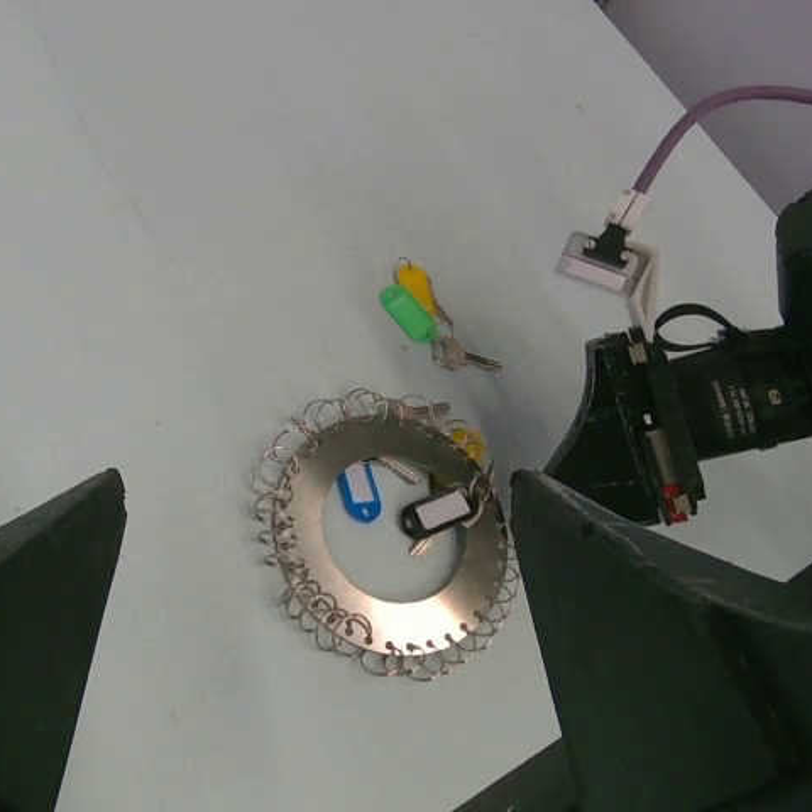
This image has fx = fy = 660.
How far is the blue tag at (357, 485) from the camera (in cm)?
37.6
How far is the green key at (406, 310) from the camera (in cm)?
45.9
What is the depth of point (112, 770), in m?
0.276
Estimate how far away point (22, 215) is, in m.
0.394
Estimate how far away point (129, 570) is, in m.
0.317
